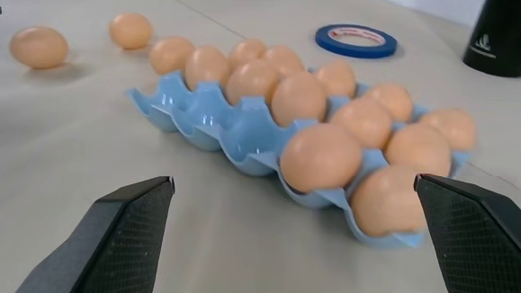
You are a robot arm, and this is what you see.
<question>Would you mind estimating how wide the tan-orange egg at [322, 157] is? Use cm.</question>
<answer>Just about 4.8 cm.</answer>
